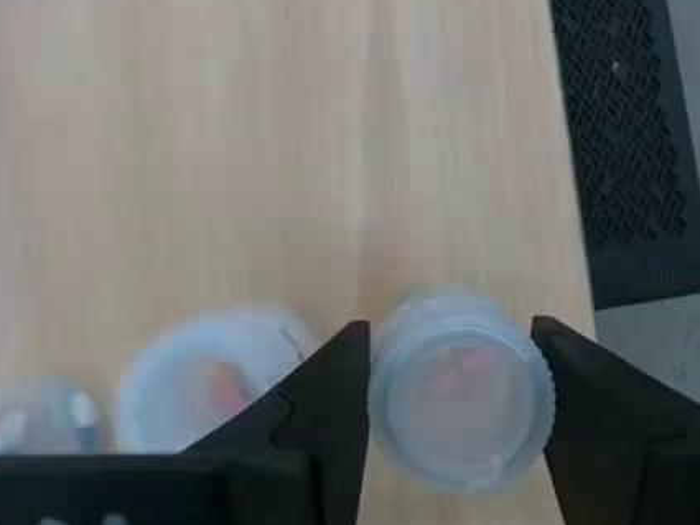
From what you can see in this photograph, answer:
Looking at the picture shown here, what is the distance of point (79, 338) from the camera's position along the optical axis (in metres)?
0.157

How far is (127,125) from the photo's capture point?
15.9cm

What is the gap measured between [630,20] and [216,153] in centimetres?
58.5

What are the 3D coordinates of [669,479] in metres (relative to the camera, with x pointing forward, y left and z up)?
(0.055, -0.034, -0.023)

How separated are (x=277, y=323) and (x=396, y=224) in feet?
0.146

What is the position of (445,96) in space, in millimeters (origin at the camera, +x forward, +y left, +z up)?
(159, -29, 50)

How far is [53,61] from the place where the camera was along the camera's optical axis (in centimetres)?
16.0

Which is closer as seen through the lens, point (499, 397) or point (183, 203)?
point (499, 397)

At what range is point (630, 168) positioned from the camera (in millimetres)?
558

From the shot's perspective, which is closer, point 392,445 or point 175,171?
point 392,445

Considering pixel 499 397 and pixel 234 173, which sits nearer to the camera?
pixel 499 397

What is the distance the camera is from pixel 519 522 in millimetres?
154

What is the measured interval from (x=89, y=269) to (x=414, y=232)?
0.094 metres

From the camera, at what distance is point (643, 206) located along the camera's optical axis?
556 millimetres

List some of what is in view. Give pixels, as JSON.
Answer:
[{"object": "clear bottle", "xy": [462, 389]}]

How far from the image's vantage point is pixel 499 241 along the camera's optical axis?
158 millimetres

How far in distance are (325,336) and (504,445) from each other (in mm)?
77

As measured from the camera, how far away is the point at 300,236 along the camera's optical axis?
0.518 feet
